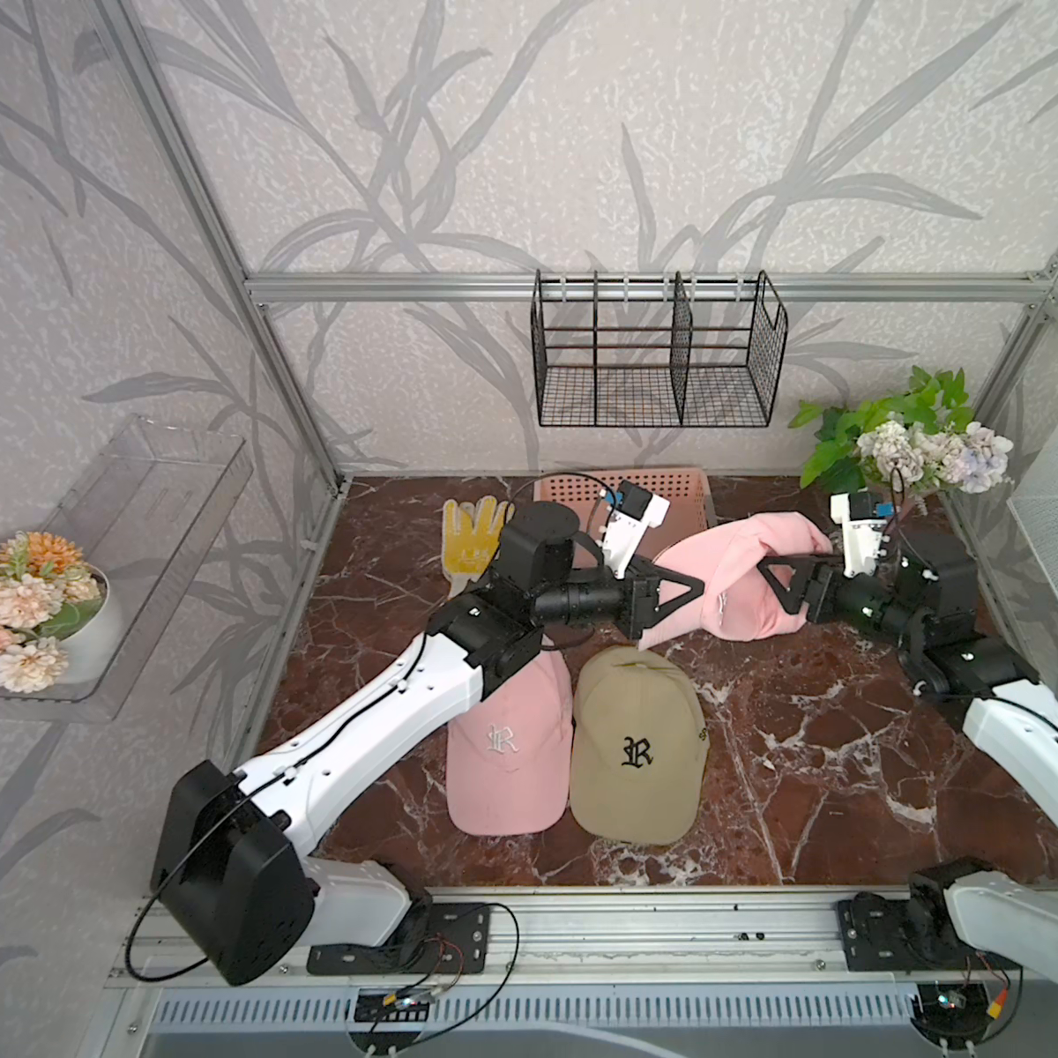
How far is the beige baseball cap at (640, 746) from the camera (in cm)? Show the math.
Opposite edges: (570, 746), (709, 746)
True size ≈ 18.7 cm
Apparent size = 709 - 570 = 139 px
Focal length ≈ 650 px
Distance = focal length × true size / apparent size = 650 × 18.7 / 139 = 87.4 cm
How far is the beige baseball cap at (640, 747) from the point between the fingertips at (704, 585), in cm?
26.8
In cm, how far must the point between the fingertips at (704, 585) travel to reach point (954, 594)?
23.5
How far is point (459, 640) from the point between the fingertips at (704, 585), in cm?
26.9
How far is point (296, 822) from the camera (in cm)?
41.6
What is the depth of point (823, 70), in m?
0.777
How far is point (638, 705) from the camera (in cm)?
83.6
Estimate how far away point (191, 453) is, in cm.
89.1
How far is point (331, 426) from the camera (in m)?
1.174
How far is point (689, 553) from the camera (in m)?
0.686
